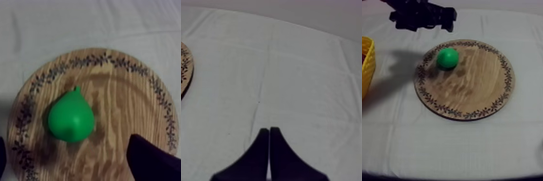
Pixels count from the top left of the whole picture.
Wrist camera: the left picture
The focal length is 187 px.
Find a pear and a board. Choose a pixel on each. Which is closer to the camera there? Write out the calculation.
Pear: at (70, 117), depth ≈ 29.0 cm
Board: at (127, 96), depth ≈ 34.6 cm
Compare the depths: 29.0 < 34.6
Closer: pear
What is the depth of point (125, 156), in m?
0.324
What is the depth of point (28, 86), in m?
0.332
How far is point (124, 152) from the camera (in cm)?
32.5
